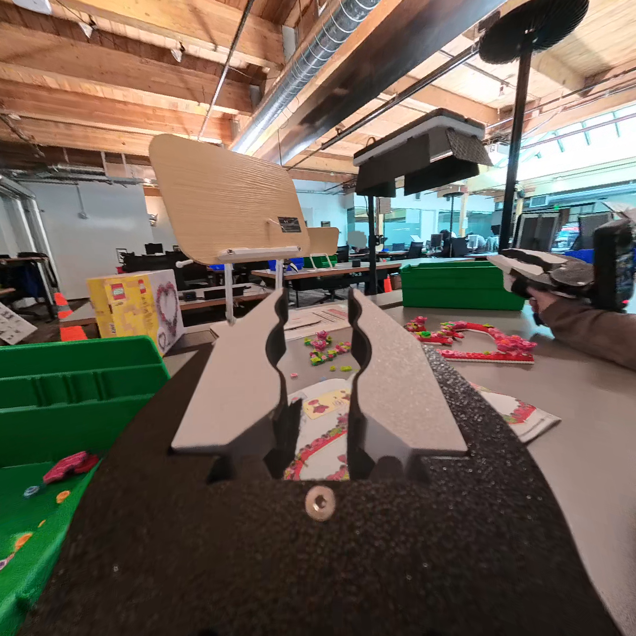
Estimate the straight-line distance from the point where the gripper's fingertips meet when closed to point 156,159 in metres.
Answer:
0.467

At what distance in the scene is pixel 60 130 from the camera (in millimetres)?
4742

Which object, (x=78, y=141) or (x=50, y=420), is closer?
(x=50, y=420)

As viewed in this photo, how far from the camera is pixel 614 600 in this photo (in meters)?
0.123

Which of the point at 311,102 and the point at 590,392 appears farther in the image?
the point at 311,102

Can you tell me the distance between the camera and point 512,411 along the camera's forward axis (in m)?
0.256

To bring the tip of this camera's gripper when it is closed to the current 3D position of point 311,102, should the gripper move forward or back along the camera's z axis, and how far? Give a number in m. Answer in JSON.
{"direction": "forward", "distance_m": 3.382}

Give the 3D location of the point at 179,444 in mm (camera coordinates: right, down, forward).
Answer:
(-33, 30, 63)

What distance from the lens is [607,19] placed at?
324.5cm

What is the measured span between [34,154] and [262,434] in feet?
24.704

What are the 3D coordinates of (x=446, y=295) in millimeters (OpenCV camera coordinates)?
(319, -55, 665)

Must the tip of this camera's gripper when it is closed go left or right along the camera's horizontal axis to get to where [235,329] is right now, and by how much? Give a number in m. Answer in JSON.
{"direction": "left", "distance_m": 0.032}

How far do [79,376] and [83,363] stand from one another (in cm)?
1.0

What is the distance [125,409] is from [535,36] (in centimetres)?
210.3

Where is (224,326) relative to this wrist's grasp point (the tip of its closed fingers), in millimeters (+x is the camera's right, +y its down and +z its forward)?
(-213, 35, 453)

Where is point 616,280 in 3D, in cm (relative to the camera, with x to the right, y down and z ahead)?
(39.1, -4.9, 34.9)

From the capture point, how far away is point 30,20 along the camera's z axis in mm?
2815

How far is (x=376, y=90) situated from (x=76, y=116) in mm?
4602

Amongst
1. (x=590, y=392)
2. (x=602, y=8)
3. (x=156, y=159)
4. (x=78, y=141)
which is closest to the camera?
(x=590, y=392)

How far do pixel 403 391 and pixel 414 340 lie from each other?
0.026m

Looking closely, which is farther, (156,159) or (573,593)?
(156,159)

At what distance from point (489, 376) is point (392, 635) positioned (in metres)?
0.357

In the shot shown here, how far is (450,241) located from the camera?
4.850 m

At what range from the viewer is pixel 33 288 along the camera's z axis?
15.266 ft

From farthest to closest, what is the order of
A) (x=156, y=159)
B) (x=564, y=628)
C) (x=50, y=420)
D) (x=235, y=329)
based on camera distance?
(x=156, y=159) → (x=50, y=420) → (x=235, y=329) → (x=564, y=628)

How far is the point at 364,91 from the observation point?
2696 millimetres

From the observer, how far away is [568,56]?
388.4cm
